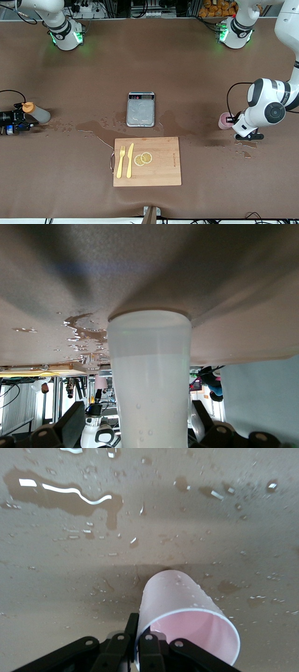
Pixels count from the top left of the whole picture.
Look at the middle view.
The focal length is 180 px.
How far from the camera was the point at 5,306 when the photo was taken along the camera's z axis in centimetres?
10.8

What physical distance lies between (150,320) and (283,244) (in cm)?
8.0

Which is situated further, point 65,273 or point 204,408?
point 204,408

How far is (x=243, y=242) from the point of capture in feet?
0.212

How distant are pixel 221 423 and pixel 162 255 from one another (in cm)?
10.3

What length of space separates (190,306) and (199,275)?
40 millimetres

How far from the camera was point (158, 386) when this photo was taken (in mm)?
121

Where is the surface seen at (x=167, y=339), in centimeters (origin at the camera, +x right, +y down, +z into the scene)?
(1.2, 0.2, 12.5)

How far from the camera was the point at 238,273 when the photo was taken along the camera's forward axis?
0.279 feet

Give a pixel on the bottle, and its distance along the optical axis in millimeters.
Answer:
(149, 382), 121 millimeters

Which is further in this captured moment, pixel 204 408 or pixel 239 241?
pixel 204 408

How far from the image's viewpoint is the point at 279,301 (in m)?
0.123

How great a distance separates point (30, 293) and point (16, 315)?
0.042 m

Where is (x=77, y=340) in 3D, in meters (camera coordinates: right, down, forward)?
(-0.088, 0.005, 0.217)

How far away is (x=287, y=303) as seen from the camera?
0.419 ft

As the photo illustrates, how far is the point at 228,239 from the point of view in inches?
2.47

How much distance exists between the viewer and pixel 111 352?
14.2cm
